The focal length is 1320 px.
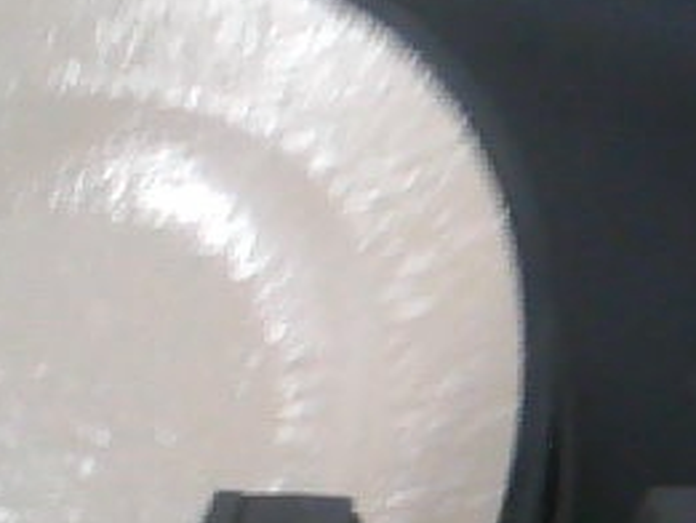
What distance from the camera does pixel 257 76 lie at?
272 mm

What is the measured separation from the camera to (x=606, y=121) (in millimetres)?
330

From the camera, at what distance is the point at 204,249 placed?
10.66 inches

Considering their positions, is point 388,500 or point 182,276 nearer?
point 388,500

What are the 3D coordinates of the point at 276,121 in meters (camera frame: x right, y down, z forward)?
(-0.014, -0.028, 0.269)

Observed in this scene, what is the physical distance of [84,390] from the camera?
26.4 centimetres

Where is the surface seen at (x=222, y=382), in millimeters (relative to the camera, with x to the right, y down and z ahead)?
(-23, 23, 254)

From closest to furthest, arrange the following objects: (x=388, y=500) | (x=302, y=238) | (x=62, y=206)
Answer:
(x=388, y=500) < (x=302, y=238) < (x=62, y=206)

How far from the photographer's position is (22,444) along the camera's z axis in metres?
0.26

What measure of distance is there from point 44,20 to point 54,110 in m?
0.02

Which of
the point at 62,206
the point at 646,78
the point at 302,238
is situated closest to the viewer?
the point at 302,238

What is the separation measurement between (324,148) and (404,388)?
0.182 ft

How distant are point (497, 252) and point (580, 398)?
0.07m

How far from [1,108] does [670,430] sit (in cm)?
15.9

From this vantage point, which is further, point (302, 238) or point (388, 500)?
point (302, 238)

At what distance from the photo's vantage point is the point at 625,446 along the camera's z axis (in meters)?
0.28

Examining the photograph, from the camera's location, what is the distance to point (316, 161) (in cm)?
26.2

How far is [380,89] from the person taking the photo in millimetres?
256

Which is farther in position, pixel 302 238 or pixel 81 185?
pixel 81 185

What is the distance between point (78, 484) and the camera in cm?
25.3

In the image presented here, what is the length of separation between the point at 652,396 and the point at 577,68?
10.1 centimetres

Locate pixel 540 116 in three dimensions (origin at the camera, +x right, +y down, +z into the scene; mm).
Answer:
(50, -38, 337)

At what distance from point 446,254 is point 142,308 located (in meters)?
0.07
